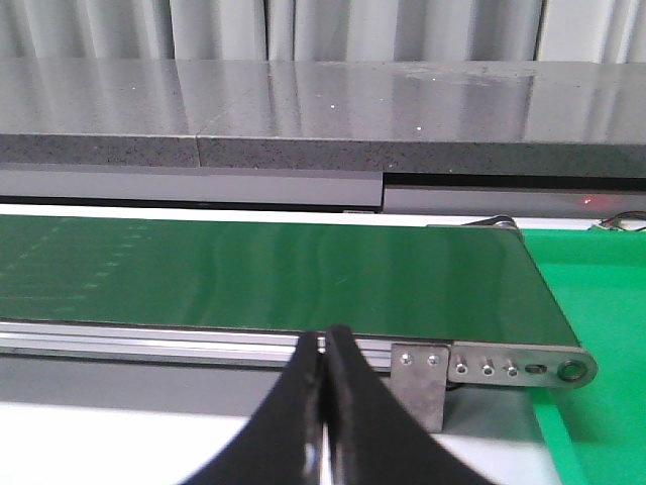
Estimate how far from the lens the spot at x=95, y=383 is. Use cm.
I'd estimate 36.0 cm.
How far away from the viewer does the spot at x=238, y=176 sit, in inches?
The camera is 24.0 in from the spot at x=238, y=176.
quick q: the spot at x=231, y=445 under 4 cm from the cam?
no
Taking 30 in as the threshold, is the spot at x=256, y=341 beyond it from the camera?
no
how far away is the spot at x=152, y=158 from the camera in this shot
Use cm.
Estimated at 59.9 cm.
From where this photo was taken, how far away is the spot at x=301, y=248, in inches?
Looks like 15.4 in.
